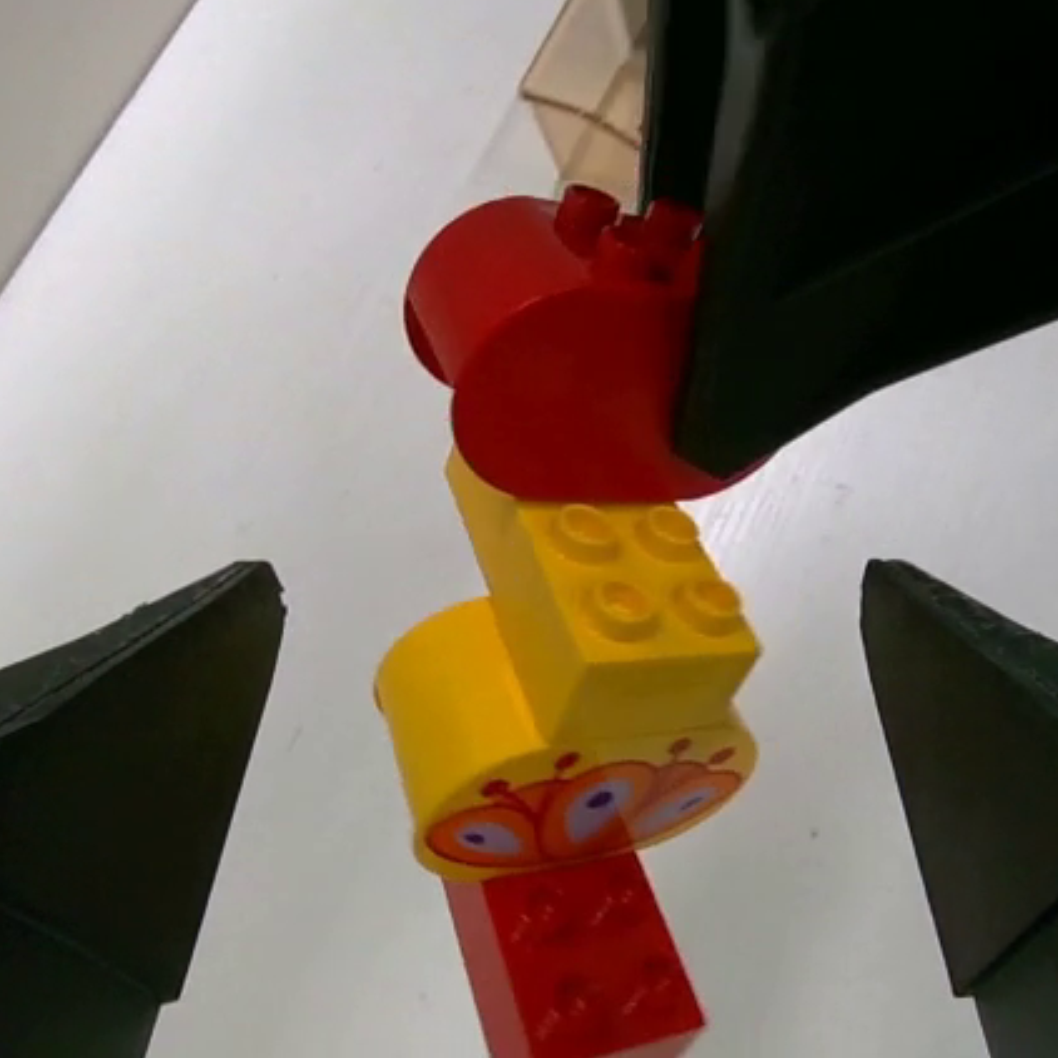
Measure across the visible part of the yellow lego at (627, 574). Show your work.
True size: about 3.6 cm
Endpoints: (494, 618), (704, 549)
Size in the image = sqrt((704 - 494)^2 + (618 - 549)^2) = 221 px
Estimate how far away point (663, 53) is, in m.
0.153
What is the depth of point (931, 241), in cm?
13.0
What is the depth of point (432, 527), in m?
0.426
